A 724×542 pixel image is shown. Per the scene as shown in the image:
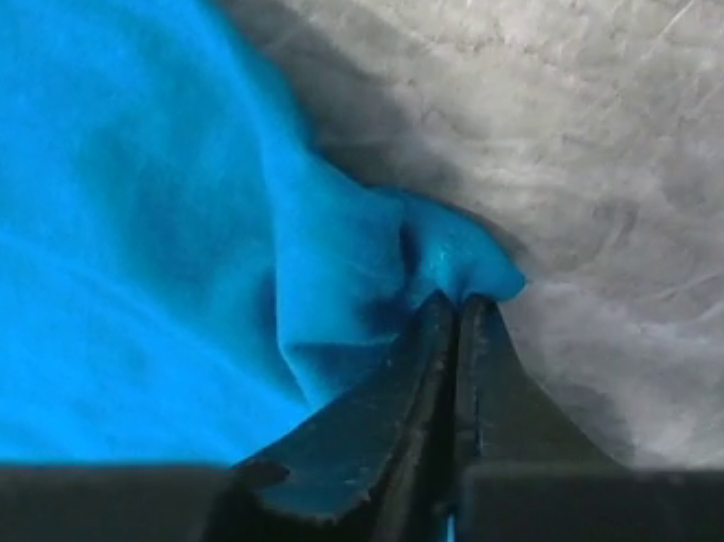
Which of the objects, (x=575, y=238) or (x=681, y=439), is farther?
(x=681, y=439)

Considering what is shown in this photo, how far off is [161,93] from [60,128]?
19 mm

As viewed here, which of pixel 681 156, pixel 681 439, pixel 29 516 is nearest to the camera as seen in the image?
pixel 29 516

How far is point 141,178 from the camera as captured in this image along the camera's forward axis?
14.7cm

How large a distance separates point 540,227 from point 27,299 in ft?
0.32

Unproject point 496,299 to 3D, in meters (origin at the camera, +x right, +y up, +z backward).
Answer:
(0.023, -0.005, -0.146)

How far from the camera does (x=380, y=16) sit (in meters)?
0.12

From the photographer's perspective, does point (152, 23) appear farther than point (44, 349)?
No

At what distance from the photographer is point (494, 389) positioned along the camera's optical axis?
0.10m

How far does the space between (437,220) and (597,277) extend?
29mm

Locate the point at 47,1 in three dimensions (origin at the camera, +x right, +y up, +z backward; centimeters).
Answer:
(-4.6, 4.0, -13.3)

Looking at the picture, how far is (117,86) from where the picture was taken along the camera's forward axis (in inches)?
5.45

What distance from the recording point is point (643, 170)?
127 millimetres

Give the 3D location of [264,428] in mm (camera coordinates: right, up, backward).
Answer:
(-19, -31, -177)

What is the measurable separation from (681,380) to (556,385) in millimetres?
23

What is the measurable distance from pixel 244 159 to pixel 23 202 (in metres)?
0.04

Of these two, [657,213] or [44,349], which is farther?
[44,349]

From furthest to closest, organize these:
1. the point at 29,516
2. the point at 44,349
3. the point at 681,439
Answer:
the point at 44,349
the point at 681,439
the point at 29,516

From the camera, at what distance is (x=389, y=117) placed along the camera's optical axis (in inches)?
5.20

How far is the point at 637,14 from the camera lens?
0.370 ft

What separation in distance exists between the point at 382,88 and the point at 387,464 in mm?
67

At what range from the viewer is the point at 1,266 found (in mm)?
168

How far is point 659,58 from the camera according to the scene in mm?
116
